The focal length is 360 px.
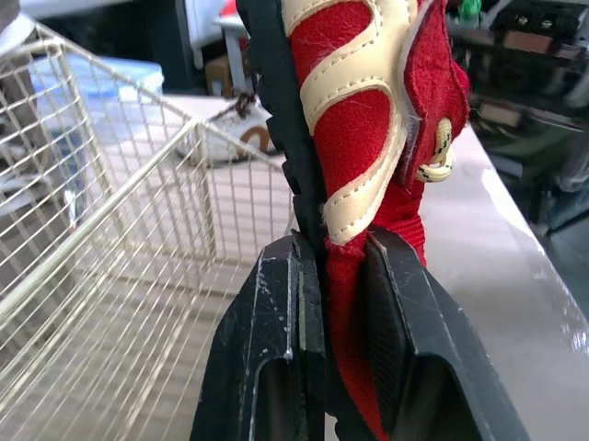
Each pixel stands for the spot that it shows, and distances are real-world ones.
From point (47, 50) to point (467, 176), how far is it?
0.422 m

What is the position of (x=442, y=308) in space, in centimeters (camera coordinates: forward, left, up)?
(6.3, -2.5, -1.6)

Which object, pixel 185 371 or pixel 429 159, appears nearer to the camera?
pixel 429 159

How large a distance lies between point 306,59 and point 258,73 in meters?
0.014

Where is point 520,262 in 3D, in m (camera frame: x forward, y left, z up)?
(0.319, -0.199, -0.040)

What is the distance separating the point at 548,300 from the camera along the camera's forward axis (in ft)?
0.930

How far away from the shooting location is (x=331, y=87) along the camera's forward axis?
78 millimetres

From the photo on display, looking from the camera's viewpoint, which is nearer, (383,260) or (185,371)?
(383,260)

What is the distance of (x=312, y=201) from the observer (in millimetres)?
88

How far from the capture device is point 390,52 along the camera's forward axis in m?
0.079

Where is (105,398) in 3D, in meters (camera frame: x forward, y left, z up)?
(0.212, 0.114, -0.108)

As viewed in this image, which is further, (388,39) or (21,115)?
(21,115)

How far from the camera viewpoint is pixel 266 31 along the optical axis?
3.38 inches

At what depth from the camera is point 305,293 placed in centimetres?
6.8

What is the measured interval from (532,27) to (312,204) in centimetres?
12.9

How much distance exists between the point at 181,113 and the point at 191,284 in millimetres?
139

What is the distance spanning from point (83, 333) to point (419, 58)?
0.270m

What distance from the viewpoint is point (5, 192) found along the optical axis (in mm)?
180

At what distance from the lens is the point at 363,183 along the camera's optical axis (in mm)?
78

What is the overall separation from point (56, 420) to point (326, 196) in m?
0.220

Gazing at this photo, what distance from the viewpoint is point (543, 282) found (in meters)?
0.299

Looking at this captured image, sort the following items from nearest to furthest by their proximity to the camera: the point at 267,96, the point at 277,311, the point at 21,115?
the point at 277,311, the point at 267,96, the point at 21,115

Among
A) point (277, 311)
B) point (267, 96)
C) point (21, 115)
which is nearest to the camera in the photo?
point (277, 311)
